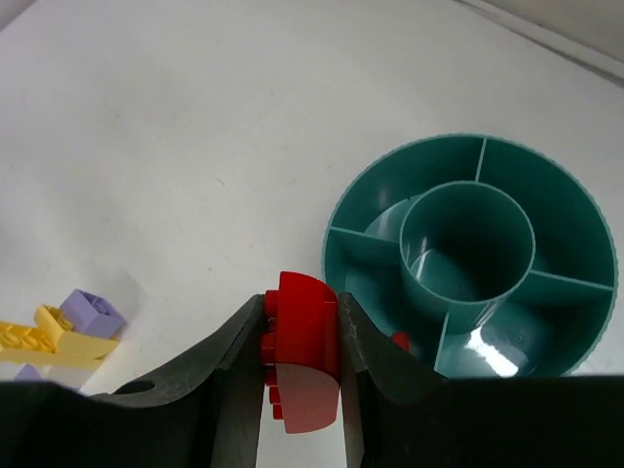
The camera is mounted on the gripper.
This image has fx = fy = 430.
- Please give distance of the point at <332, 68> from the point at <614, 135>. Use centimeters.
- I get 24.1cm.
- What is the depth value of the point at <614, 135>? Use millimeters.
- Maybe 325mm.
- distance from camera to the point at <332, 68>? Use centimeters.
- Close to 40.8cm.
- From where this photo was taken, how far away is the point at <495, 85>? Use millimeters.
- 363mm or so.
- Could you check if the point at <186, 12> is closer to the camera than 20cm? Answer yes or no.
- No.
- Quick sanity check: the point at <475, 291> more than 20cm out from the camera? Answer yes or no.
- Yes.
